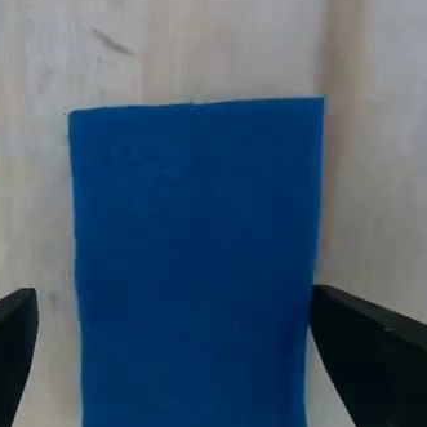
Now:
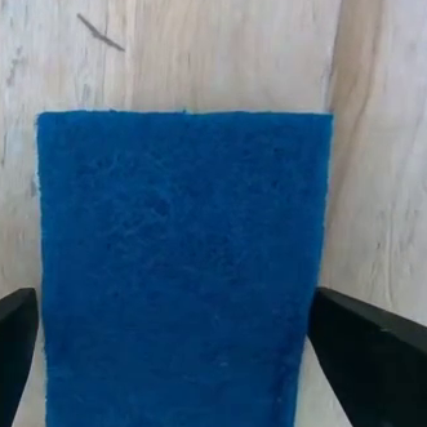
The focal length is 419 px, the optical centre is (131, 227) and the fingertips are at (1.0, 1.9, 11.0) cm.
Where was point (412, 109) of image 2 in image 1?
[402, 84]
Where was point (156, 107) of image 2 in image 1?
[165, 100]
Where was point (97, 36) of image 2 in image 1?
[109, 45]
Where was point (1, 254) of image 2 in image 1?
[40, 237]
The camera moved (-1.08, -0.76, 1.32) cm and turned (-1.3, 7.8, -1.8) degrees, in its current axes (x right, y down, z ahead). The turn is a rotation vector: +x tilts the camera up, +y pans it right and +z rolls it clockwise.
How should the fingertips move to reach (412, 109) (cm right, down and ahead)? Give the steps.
Same point in image 1: (402, 84)
Lens distortion: small
Corrected for the turn = (402, 84) rotated by (1.3, -7.8, 1.8) degrees = (333, 91)
Parallax in x = 333 - 412 = -79 px
Pixels from centre = 333 - 131 = 202 px
Depth = (focal length * move right - pixels from centre * move ahead) / parallax = (419 * (-1.08) - 202 * 1.32) / (-79) = (-452.52 - 266.64) / (-79) = -719.16 / (-79) = 9.1 cm
Right of the camera = (x - centre x) * depth / focal length = (412 - 131) * 9.1 / 419 = 6.1 cm
Down from the camera = (y - centre y) * depth / focal length = (109 - 227) * 9.1 / 419 = -2.6 cm
From the fingertips = (right, down, depth) - fingertips = (6.1, -2.6, 9.1) - (1.0, 1.9, 11.0) = (5.1, -4.5, -1.9) cm
Between the fingers? no
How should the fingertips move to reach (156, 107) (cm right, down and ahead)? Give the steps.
Same point in image 1: (165, 100)
Lens distortion: small
Corrected for the turn = (165, 100) rotated by (1.3, -7.8, 1.8) degrees = (112, 90)
Parallax in x = 112 - 156 = -44 px
Pixels from centre = 112 - 131 = -19 px
Depth = (focal length * move right - pixels from centre * move ahead) / parallax = (419 * (-1.08) - (-19) * 1.32) / (-44) = (-452.52 - (-25.08)) / (-44) = -427.44 / (-44) = 9.7 cm
Right of the camera = (x - centre x) * depth / focal length = (156 - 131) * 9.7 / 419 = 0.6 cm
Down from the camera = (y - centre y) * depth / focal length = (107 - 227) * 9.7 / 419 = -2.8 cm
From the fingertips = (right, down, depth) - fingertips = (0.6, -2.8, 9.7) - (1.0, 1.9, 11.0) = (-0.4, -4.7, -1.3) cm
Between the fingers? no
